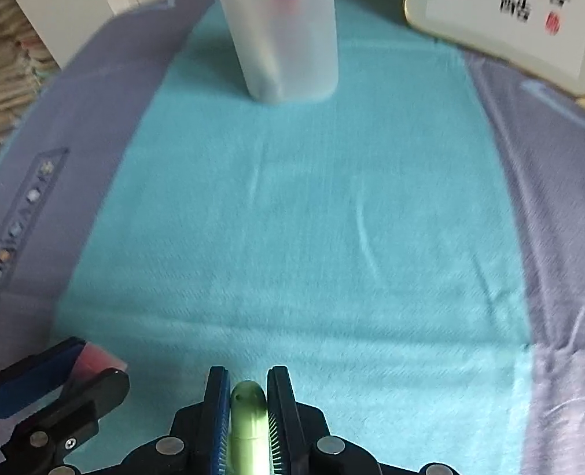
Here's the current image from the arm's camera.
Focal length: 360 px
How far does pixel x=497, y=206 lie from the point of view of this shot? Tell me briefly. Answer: About 18.1cm from the camera.
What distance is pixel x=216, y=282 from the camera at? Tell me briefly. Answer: The camera is 17.3cm from pixel x=216, y=282.
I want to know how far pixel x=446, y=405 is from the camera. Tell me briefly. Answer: Depth: 13.3cm.
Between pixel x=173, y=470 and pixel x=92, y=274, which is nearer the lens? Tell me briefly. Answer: Pixel x=173, y=470 is in front.
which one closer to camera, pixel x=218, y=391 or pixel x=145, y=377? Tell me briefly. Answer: I'd say pixel x=218, y=391.
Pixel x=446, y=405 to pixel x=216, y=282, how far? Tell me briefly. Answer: About 12.4cm.
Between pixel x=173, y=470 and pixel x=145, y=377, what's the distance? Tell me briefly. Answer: Close to 9.8cm.
